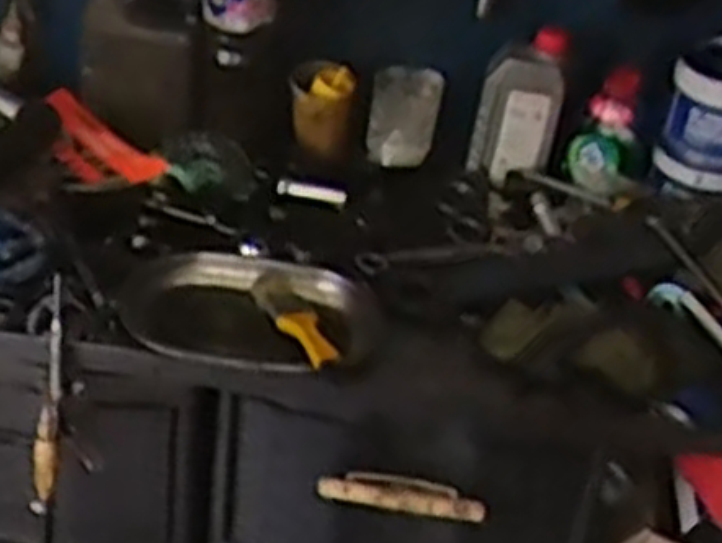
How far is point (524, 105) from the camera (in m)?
1.215
